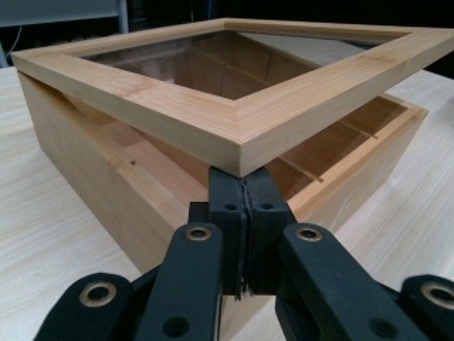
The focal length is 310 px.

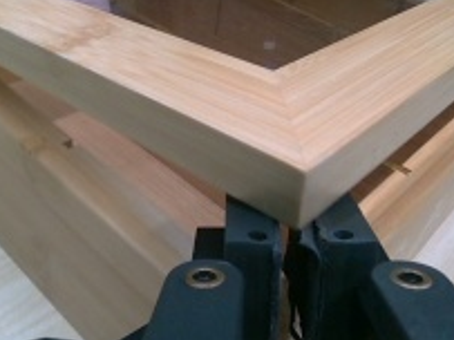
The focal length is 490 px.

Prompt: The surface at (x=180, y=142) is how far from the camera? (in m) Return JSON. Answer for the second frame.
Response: {"answer_m": 0.089}

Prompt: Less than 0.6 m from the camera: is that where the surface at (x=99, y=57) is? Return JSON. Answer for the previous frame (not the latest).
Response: {"answer": true}

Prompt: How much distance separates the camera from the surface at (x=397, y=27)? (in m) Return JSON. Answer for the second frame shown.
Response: {"answer_m": 0.139}

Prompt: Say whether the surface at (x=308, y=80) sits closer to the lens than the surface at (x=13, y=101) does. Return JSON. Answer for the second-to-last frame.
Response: {"answer": true}

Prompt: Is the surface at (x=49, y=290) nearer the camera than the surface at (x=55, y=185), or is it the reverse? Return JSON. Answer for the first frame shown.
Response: {"answer": "surface at (x=49, y=290)"}

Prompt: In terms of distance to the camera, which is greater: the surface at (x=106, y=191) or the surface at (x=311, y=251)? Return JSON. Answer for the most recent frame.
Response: {"answer": "surface at (x=106, y=191)"}

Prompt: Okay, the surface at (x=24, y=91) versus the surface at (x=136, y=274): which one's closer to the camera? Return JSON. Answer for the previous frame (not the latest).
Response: {"answer": "surface at (x=136, y=274)"}

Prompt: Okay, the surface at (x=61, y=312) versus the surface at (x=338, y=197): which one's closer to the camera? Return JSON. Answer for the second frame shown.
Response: {"answer": "surface at (x=338, y=197)"}

